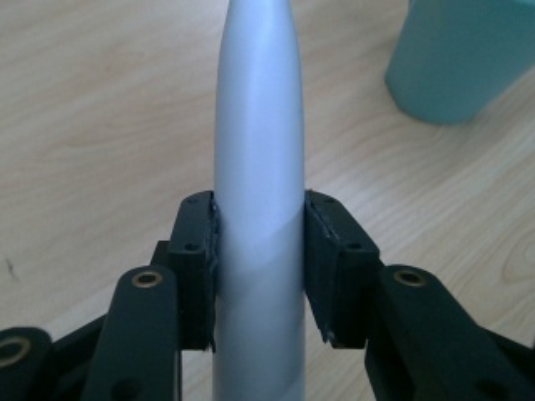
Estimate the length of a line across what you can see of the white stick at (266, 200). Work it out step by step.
Physical size ≈ 2.2 cm
Opposite edges: (216, 200), (301, 200)
Size in the image = 301 - 216 = 85 px
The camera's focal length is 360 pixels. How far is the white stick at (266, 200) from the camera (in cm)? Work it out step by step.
Distance = focal length · physical size / size in the image = 360 · 2.2 / 85 = 9.3 cm
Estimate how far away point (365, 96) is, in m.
0.270
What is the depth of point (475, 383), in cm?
4.7
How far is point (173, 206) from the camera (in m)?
0.232
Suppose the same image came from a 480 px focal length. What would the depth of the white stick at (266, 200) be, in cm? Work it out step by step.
Distance = focal length · physical size / size in the image = 480 · 2.2 / 85 = 12.4 cm
